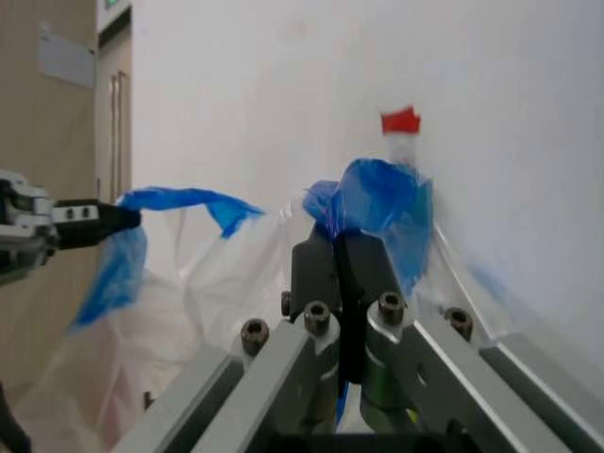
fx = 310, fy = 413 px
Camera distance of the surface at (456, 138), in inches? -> 17.1 in.
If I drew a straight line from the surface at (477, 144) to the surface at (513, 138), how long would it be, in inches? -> 1.7 in.
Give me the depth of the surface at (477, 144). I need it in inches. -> 16.6 in.
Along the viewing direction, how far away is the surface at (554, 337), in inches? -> 14.5 in.
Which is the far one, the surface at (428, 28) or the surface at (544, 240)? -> The surface at (428, 28).
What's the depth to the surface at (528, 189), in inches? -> 15.3 in.
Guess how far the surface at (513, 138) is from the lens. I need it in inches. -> 15.6 in.
